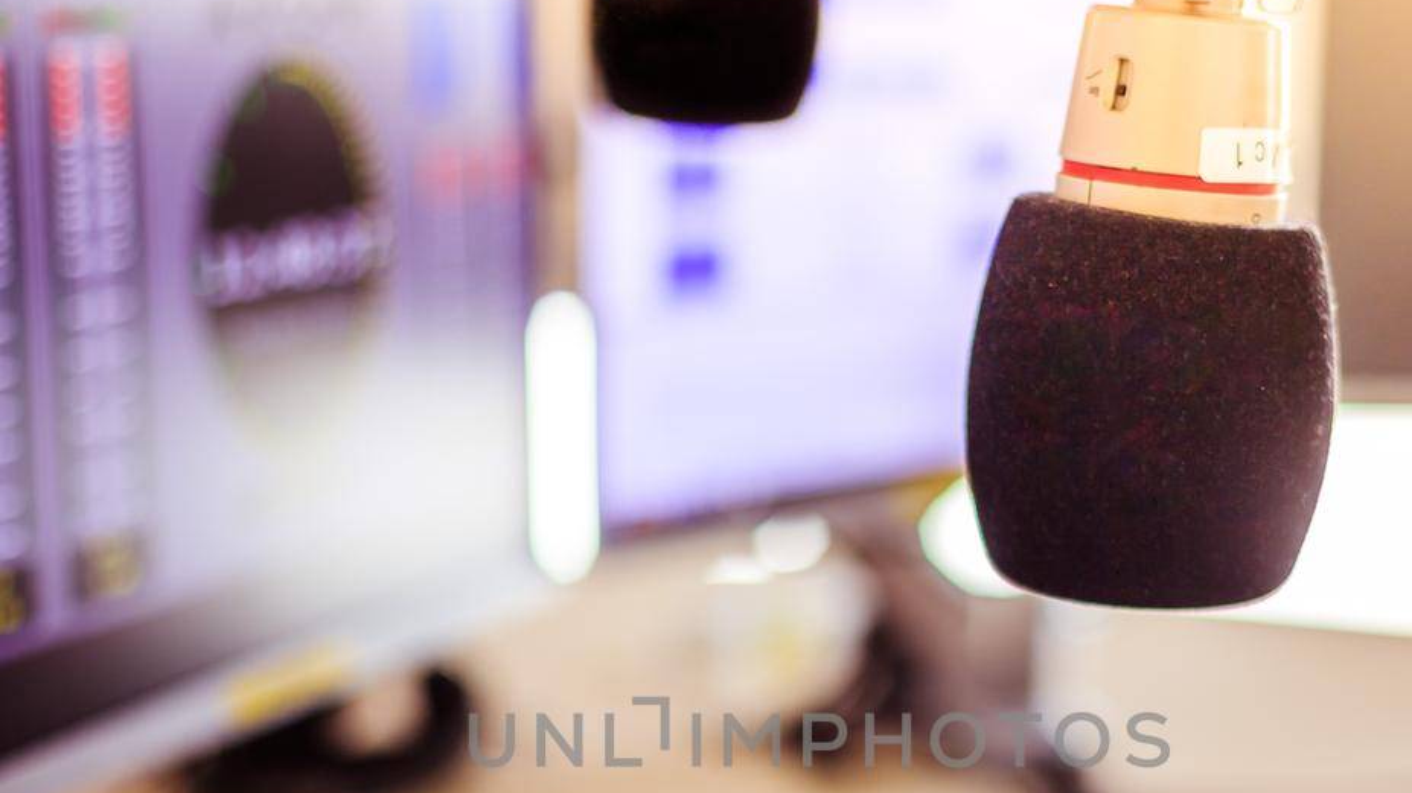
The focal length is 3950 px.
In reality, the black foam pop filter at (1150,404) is 8 cm wide.
